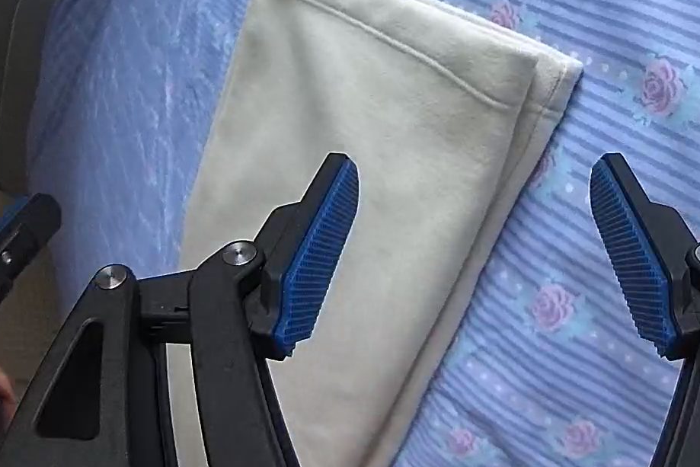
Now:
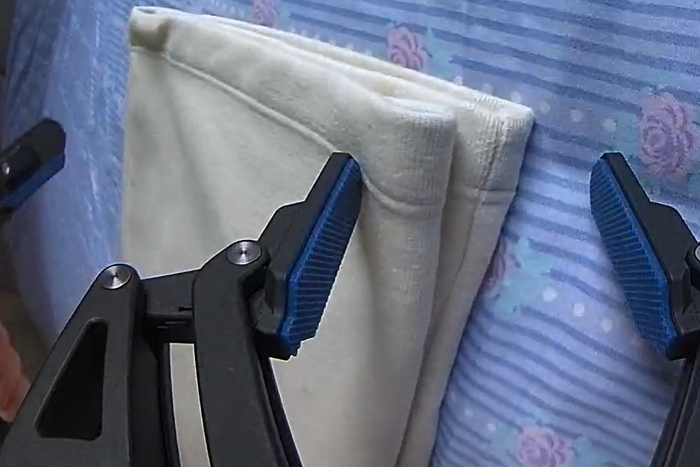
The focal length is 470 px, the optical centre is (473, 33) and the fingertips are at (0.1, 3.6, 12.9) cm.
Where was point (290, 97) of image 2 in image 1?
[415, 33]
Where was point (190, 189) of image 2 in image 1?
[298, 98]
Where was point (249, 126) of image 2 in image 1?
[372, 51]
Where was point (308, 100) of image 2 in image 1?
[429, 36]
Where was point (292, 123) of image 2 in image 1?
[411, 51]
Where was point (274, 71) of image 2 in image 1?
[405, 14]
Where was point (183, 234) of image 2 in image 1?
[281, 137]
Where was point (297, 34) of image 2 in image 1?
out of view
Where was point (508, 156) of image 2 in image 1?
[563, 88]
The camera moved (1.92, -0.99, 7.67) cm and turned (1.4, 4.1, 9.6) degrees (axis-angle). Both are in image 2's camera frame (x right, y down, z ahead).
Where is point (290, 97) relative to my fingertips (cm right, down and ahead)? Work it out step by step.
Same point in image 1: (415, 33)
Lens distortion: too large to triangulate
Estimated depth ≈ 14.9 cm
Right of the camera ≈ -6.2 cm
Down from the camera ≈ 2.1 cm
Offset = (right, down, depth) − fingertips = (-6.2, 2.1, 14.9) − (0.1, 3.6, 12.9) = (-6.3, -1.5, 2.0) cm
Is that point where the fingertips would close? no
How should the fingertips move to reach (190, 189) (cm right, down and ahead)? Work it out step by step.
Same point in image 1: (298, 98)
Lens distortion: too large to triangulate
Estimated depth ≈ 18.4 cm
Right of the camera ≈ -13.4 cm
Down from the camera ≈ 7.4 cm
Offset = (right, down, depth) − fingertips = (-13.4, 7.4, 18.4) − (0.1, 3.6, 12.9) = (-13.5, 3.8, 5.5) cm
Is that point where the fingertips would close? no
